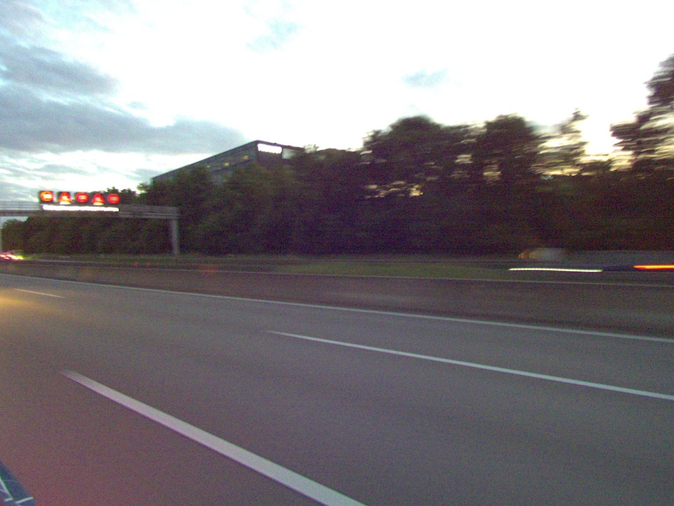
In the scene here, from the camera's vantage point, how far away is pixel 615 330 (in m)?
7.89

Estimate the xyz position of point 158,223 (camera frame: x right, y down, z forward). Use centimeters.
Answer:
(-3064, -486, 7192)

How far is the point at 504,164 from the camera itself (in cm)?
3443

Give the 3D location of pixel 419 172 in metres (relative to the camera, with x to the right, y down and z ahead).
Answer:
(8.50, -8.03, 43.98)

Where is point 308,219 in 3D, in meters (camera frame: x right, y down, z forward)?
(-3.21, -3.70, 48.48)

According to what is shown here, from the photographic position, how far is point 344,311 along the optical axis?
11.0 meters

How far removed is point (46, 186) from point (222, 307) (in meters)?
50.8

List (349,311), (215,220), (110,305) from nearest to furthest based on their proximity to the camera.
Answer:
(349,311), (110,305), (215,220)

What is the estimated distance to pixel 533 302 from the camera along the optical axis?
911cm

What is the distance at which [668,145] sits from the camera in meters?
33.3

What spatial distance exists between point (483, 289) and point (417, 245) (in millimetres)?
28854

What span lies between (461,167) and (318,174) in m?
16.4

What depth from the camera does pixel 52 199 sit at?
5080cm

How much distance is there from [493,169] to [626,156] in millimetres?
10107

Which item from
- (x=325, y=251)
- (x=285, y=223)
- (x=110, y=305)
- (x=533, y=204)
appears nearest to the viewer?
(x=110, y=305)

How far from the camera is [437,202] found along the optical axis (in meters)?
39.0

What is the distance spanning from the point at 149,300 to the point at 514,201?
30194 mm

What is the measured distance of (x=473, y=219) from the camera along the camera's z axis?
3664 centimetres

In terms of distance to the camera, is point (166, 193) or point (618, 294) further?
point (166, 193)

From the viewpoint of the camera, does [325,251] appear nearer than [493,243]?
No

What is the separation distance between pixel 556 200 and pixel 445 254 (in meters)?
10.1

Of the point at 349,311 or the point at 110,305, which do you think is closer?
the point at 349,311

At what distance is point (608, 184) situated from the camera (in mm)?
35681
